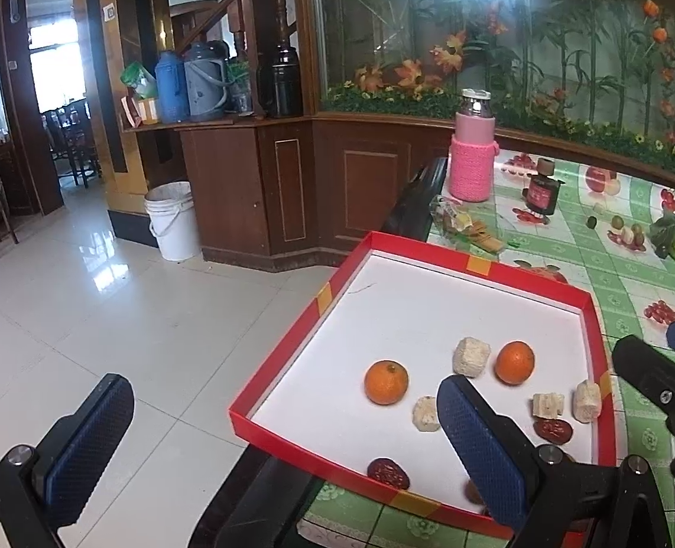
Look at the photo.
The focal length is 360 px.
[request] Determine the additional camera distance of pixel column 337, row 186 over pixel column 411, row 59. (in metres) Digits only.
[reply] 0.33
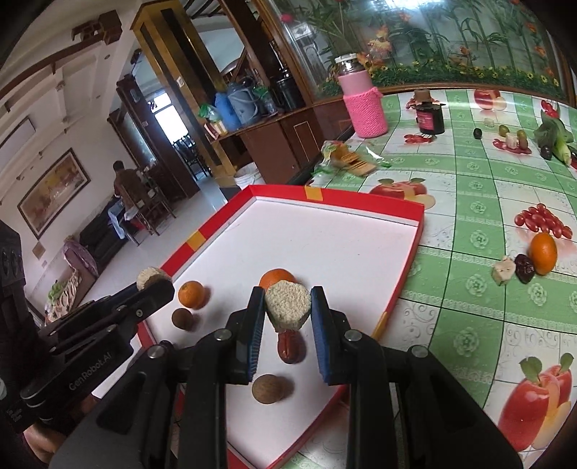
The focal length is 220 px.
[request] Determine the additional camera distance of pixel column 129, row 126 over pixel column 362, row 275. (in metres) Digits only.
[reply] 2.98
